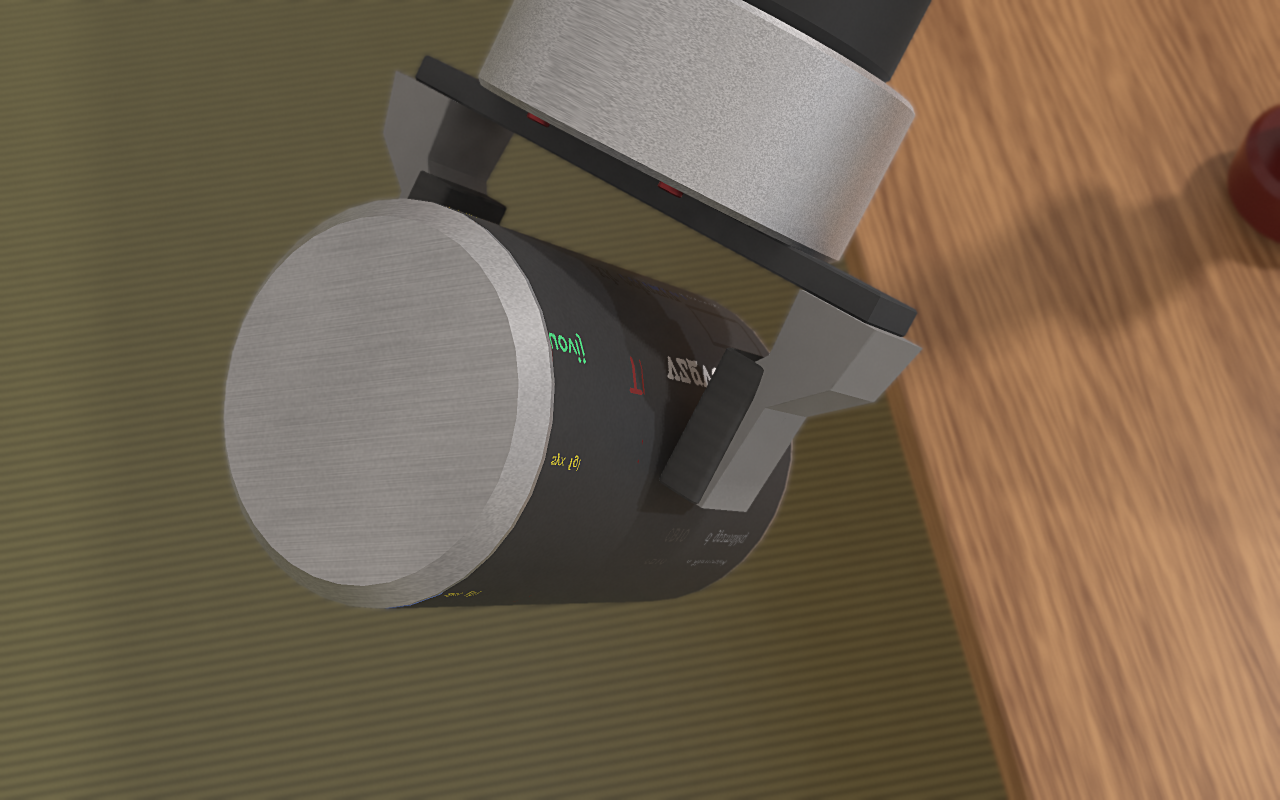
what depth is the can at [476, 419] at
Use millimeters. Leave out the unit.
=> 268
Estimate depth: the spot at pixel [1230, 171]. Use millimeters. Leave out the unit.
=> 774
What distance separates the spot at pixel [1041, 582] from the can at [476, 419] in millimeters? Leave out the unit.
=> 460
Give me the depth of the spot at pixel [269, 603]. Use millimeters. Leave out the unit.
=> 1394
